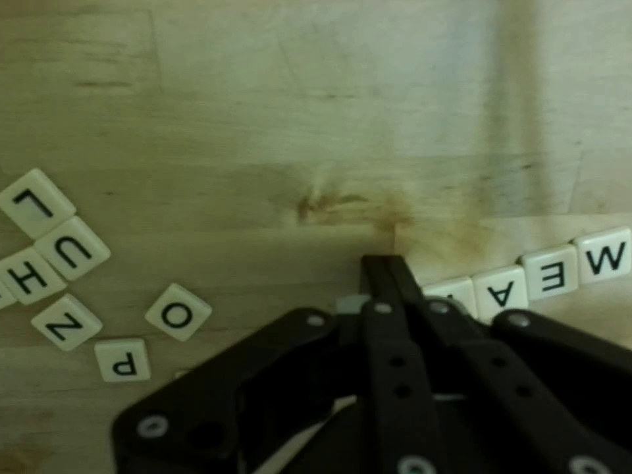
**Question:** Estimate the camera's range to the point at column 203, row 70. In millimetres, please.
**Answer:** Estimated at 144 millimetres.

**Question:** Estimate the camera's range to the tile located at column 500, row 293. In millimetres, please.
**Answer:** Estimated at 182 millimetres.

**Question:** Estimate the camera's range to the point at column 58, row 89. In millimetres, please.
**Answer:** Estimated at 143 millimetres.

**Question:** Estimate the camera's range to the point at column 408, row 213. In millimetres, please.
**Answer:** Estimated at 169 millimetres.

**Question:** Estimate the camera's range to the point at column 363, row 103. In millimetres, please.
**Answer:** Estimated at 151 millimetres.

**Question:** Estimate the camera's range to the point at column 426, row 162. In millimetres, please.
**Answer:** Estimated at 161 millimetres.

